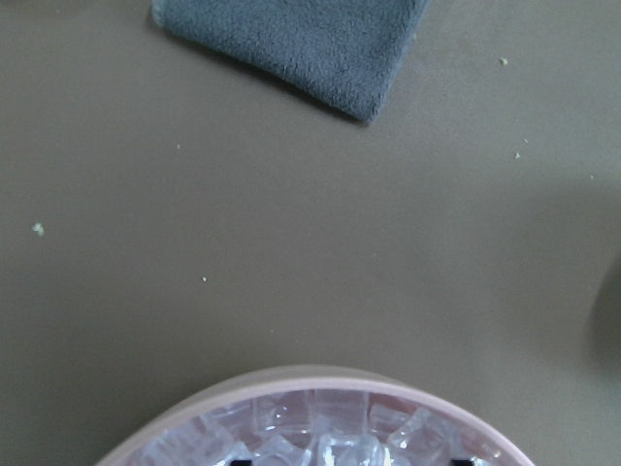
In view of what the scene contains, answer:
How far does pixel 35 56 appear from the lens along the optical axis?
220 mm

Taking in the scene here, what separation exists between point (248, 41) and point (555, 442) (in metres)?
0.276

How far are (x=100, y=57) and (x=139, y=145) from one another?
0.047 metres

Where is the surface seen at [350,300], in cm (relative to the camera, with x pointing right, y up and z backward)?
(2.1, -3.7, -24.1)

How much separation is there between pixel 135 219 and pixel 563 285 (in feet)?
0.777

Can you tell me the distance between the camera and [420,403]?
0.496 ft

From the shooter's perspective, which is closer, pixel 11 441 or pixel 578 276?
pixel 11 441

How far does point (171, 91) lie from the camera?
0.228m

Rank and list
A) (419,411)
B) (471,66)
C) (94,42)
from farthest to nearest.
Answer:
(471,66), (94,42), (419,411)

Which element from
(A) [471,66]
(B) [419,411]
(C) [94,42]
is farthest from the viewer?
(A) [471,66]

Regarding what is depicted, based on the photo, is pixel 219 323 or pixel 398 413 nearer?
pixel 398 413

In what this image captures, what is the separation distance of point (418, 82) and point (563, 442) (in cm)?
22.0

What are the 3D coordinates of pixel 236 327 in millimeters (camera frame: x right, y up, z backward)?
(-40, -50, -235)

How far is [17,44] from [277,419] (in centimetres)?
21.7

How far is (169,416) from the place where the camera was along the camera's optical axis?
13.9 centimetres

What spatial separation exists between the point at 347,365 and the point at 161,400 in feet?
0.324

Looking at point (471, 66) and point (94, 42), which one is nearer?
point (94, 42)

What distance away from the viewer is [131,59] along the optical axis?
22.6 centimetres

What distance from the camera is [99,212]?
0.742 feet

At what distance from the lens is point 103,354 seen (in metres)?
0.228

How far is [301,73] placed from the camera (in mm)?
223

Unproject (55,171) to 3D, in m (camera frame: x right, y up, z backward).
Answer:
(-0.127, 0.030, -0.223)

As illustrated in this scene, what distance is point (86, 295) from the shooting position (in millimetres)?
227
